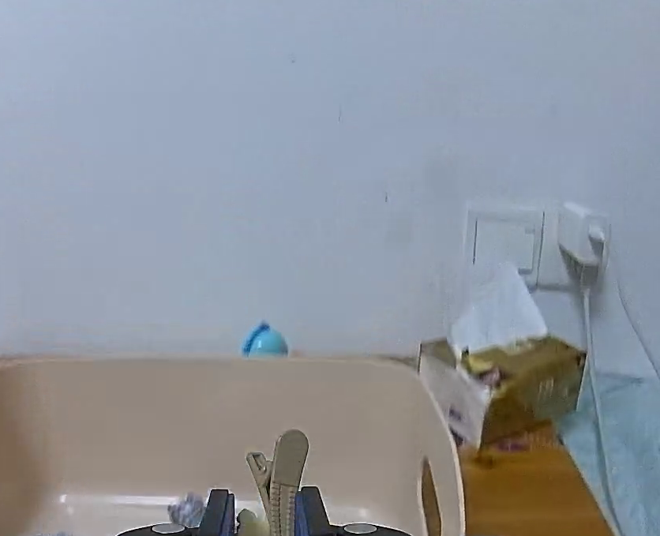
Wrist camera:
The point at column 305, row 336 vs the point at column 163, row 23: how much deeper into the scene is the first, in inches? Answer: Roughly 3.7 in
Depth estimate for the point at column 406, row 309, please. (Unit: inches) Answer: Roughly 25.6 in
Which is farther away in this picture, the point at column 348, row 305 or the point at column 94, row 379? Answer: The point at column 348, row 305
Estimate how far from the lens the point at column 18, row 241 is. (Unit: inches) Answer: Roughly 24.7 in
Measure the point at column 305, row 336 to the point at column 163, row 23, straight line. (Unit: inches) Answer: Roughly 14.9 in
